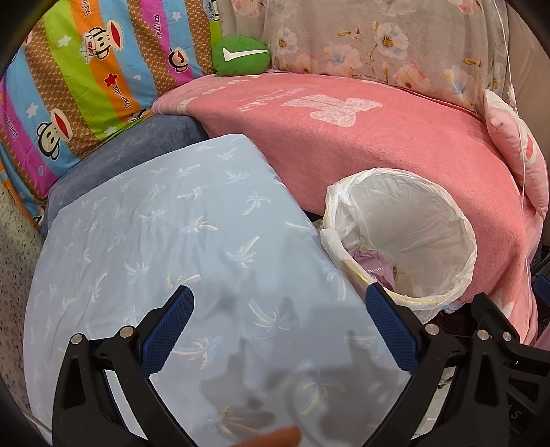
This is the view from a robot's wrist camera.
1. what is the distance from camera to the point at (x=430, y=74) minus the distance to the point at (x=278, y=118)
I need it in millimeters. A rough figure will do.
Around 81mm.
2. what is the distance from camera to the point at (x=402, y=76) minus the distance to the point at (x=220, y=317)
I need it in millimeters. A rough figure will do.
Around 439mm.
3. what is the distance from camera to the point at (x=384, y=185) minus the distance to the point at (x=314, y=387)
I need it in millimeters. A rough figure will do.
Around 197mm.
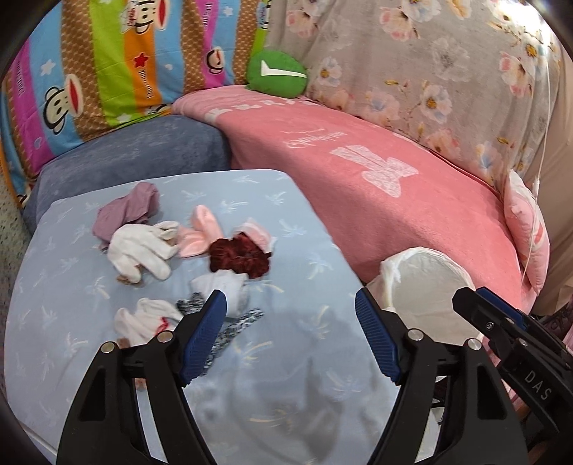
4. what is the distance from camera to the point at (x=221, y=154) minus the distance to the point at (x=348, y=150)
I need it in millimeters. A rough figure will do.
Around 151mm.
5. what is the distance from camera to the point at (x=360, y=204) minus the distance to the point at (x=153, y=329)
I need it in millimeters. A rough figure will do.
Around 282mm.
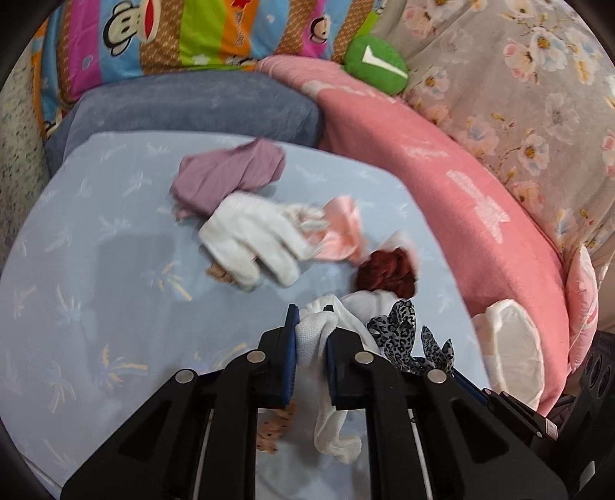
6. what is the distance from camera to the point at (x=295, y=211) minus the distance to the point at (x=343, y=434)
I need it in millimeters. A rough figure will do.
Around 79mm.
